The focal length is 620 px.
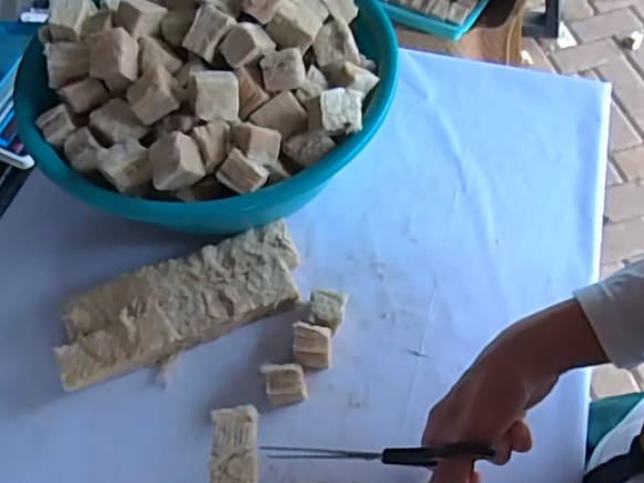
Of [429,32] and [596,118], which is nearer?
[596,118]

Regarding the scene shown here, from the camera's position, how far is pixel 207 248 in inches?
23.01

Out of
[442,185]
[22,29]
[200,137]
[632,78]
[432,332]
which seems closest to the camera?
[200,137]

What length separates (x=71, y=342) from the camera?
544mm

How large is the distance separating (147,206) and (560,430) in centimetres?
37.8

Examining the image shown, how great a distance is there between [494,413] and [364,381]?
0.534 ft

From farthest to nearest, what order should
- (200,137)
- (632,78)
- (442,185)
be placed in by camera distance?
1. (632,78)
2. (442,185)
3. (200,137)

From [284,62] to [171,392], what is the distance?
11.99 inches

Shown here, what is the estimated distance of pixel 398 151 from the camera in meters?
0.671

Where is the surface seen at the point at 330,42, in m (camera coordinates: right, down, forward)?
(0.008, -0.182, 0.569)

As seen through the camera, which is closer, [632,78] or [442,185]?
[442,185]

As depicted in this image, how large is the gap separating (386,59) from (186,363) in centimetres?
34.2

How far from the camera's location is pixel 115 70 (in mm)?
522

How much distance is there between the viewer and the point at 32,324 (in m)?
0.583

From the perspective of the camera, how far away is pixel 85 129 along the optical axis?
53.9 cm

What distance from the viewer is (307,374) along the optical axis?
548mm

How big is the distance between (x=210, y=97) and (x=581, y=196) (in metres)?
0.386

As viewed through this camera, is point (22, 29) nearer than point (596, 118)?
No

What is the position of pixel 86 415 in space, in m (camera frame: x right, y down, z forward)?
(-0.207, 0.153, 0.540)

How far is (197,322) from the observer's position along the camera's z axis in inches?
21.58

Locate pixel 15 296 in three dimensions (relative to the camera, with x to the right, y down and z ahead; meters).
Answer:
(-0.299, 0.054, 0.599)

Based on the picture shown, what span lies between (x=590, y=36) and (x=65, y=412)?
1826 millimetres

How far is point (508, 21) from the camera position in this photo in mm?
1331
